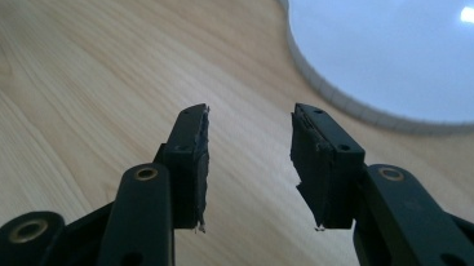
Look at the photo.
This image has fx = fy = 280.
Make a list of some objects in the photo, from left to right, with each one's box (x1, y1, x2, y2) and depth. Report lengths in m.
- black plastic part: [97, 164, 173, 266], 0.064 m
- black plastic part: [154, 105, 209, 231], 0.088 m
- black plastic part: [291, 103, 366, 229], 0.090 m

